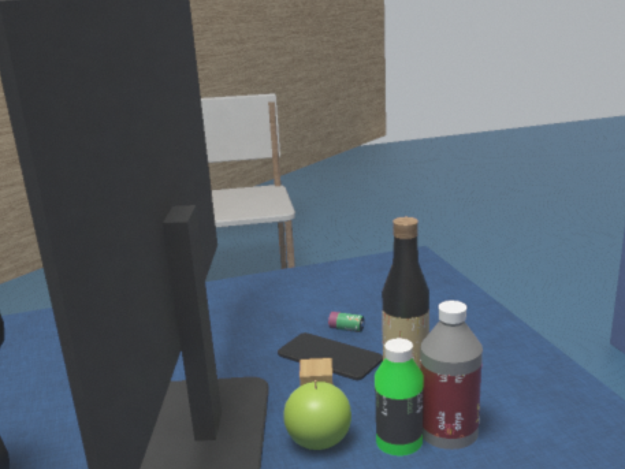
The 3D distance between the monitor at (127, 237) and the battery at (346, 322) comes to 515 mm.
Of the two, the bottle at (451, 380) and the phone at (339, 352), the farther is the phone.
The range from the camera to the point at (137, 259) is 624 mm.
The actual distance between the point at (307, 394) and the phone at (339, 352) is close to 214 mm.
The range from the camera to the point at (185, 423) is 849 mm.
